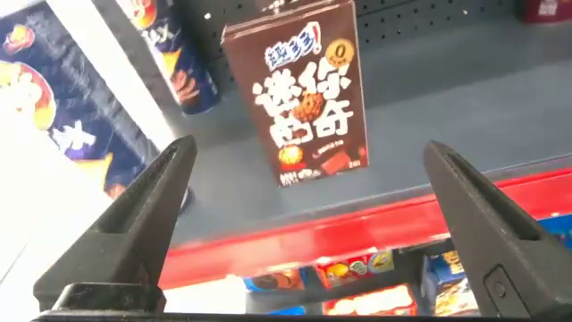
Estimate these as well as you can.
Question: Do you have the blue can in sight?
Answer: Yes.

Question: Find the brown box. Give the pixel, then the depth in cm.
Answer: (307,98), 22.8 cm

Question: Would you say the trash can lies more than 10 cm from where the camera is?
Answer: I'd need a view that shows the trash can, and this one doesn't.

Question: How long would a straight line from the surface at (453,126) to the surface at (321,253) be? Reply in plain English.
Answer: Roughly 18.2 cm.

